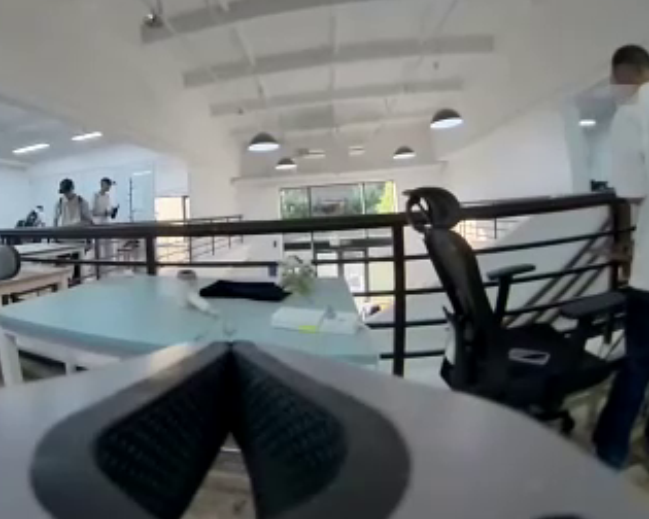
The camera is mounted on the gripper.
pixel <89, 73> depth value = 2.6 meters.
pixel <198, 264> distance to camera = 1.7 meters.
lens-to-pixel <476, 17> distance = 3.7 meters.
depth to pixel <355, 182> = 6.8 meters.
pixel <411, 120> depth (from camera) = 6.7 meters.
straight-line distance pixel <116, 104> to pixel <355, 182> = 5.0 meters.
